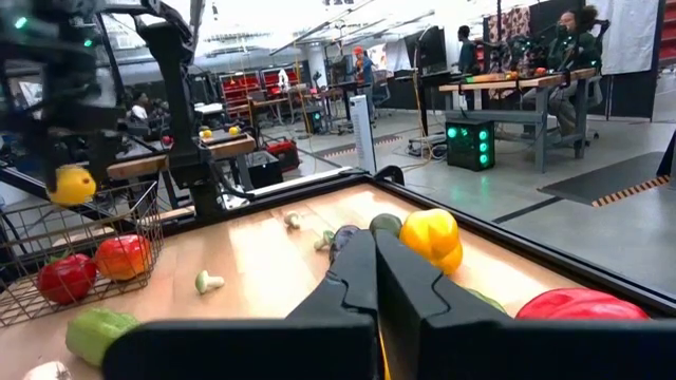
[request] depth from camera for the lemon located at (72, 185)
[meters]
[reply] 0.451 meters
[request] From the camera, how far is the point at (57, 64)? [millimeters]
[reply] 408 millimeters
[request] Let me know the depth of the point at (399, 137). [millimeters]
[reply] 4947 millimeters
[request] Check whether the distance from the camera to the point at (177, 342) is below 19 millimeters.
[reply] nope
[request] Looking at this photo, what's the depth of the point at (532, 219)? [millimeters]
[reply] 2464 millimeters
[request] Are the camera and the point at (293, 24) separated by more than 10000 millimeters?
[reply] nope
